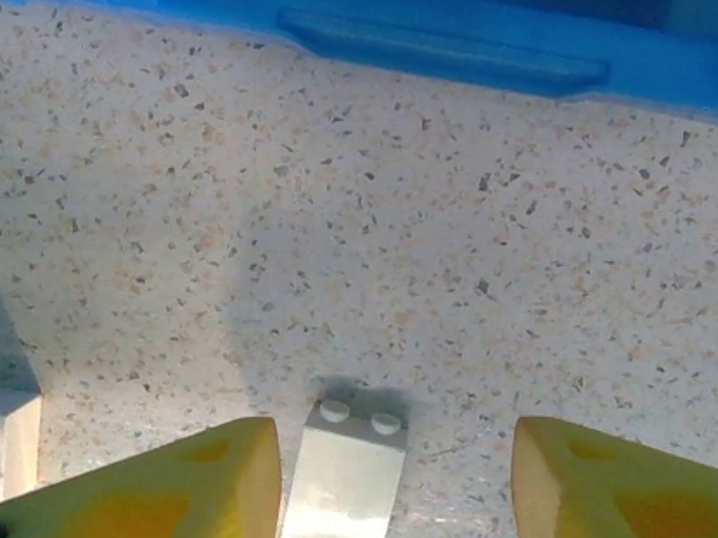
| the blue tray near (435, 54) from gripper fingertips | 0.096 m |
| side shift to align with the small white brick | 0.014 m to the left |
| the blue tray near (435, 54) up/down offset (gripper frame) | 0.033 m up |
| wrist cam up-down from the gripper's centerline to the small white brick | 0.091 m down |
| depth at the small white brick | 0.200 m |
